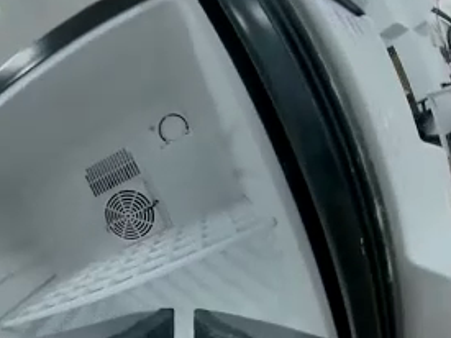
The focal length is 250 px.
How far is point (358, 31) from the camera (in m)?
0.266
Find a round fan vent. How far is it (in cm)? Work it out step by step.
Location: (130, 214)
Edges: (131, 189), (131, 240)
Span in pixels = 240 - 189 = 51 px
True span ≈ 8.2 cm
Depth = focal length × true span / span in pixels = 250 × 8.2 / 51 = 40.2 cm
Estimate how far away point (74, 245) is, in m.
0.397
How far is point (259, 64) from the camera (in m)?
0.131
